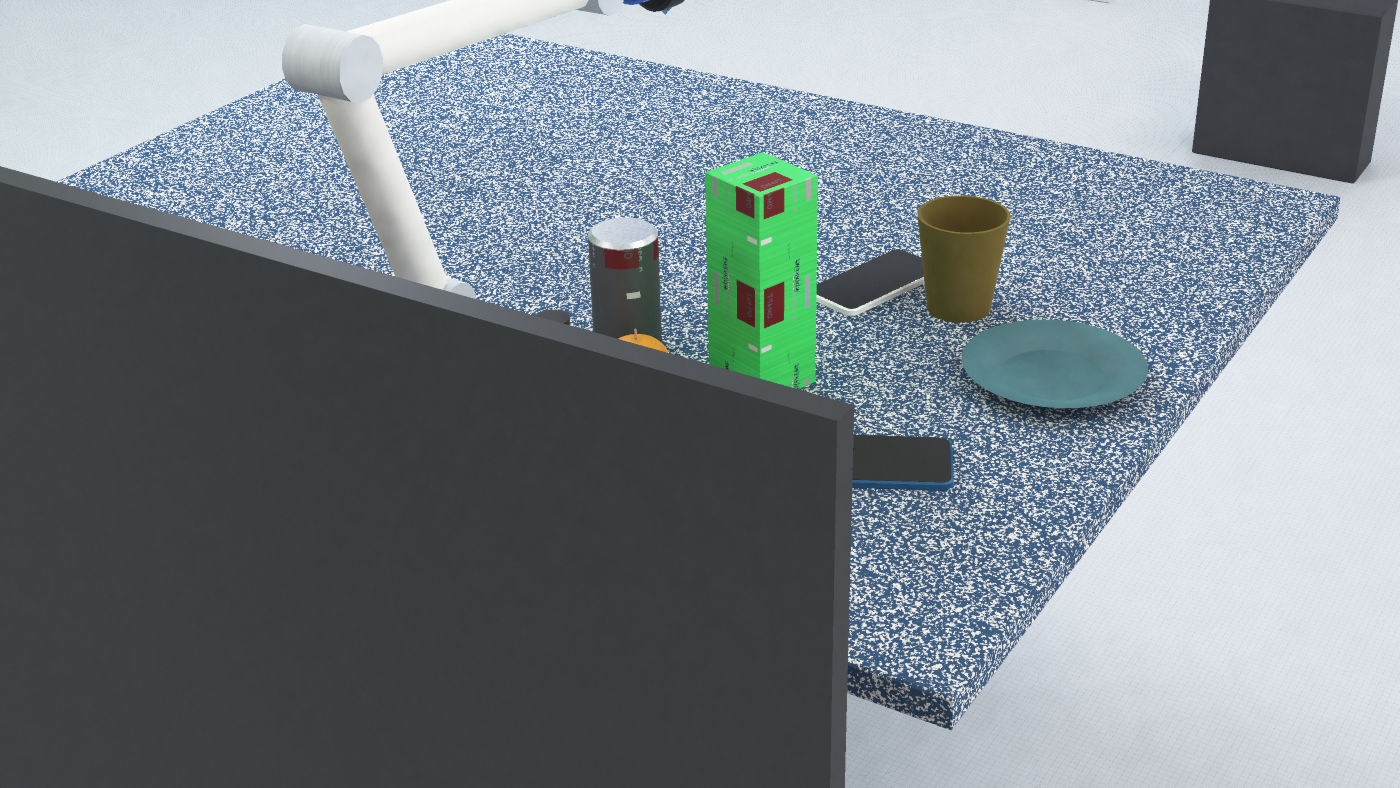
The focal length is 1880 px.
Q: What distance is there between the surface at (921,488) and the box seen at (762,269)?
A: approx. 0.24 meters
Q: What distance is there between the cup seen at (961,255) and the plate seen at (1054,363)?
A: approx. 0.14 meters
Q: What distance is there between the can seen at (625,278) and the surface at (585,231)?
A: approx. 0.31 meters
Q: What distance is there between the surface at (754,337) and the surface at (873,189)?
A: approx. 0.51 meters
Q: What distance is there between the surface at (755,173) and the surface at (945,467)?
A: approx. 0.31 meters
